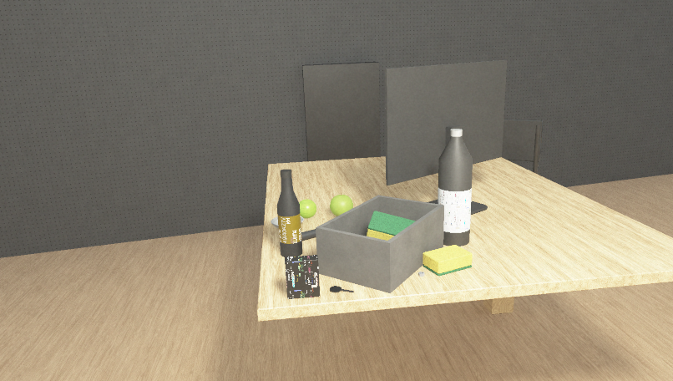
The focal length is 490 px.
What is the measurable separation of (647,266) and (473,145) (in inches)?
24.93

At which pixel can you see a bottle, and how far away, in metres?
(289, 217), 1.262 metres

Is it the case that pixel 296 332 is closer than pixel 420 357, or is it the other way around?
pixel 420 357

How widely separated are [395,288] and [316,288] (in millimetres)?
180

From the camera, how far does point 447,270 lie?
1161mm

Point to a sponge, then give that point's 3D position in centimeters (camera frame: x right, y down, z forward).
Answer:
[387,226], at (12.7, 8.9, 122.2)

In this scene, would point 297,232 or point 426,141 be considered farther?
point 426,141

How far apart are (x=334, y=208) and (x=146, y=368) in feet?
4.063

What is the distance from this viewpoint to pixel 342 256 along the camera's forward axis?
1.135 m

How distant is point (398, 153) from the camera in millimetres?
1427

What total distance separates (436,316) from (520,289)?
55.70 inches

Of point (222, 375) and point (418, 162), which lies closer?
point (418, 162)

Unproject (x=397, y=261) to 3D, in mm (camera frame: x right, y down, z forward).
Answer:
(138, 158, 1095)

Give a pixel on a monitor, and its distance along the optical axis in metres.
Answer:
(439, 110), 1.491 metres

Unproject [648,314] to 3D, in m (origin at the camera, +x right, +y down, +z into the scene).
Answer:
(1.528, 0.608, 2.393)

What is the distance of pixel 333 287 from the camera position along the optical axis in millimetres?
1114

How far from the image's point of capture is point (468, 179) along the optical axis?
1.279 meters

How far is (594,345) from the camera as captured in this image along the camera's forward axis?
7.118ft

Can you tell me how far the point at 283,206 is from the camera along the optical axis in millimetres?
1257

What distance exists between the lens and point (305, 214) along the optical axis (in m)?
1.562
